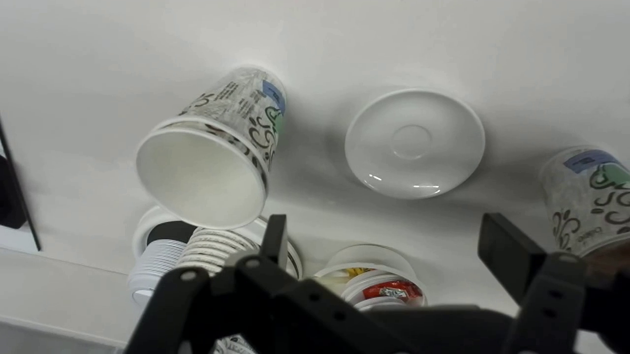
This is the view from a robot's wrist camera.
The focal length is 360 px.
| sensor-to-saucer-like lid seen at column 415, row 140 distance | 33.2 centimeters |
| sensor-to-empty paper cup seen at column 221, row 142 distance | 21.2 centimeters |
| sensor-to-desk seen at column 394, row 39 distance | 28.2 centimeters |
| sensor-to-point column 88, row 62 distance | 34.3 centimeters |
